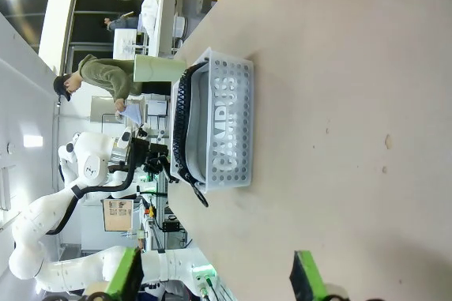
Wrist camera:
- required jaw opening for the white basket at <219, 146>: 9.7 centimeters
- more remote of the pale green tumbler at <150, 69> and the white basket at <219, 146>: The pale green tumbler
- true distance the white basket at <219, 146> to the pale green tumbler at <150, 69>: 51.1 centimeters
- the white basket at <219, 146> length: 20.1 centimeters
